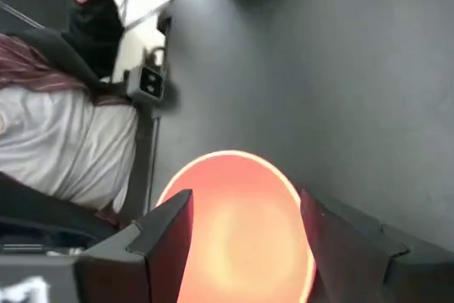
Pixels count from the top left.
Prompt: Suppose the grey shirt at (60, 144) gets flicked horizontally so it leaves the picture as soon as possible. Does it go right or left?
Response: Left.

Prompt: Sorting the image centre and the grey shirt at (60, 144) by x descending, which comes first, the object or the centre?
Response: The centre.

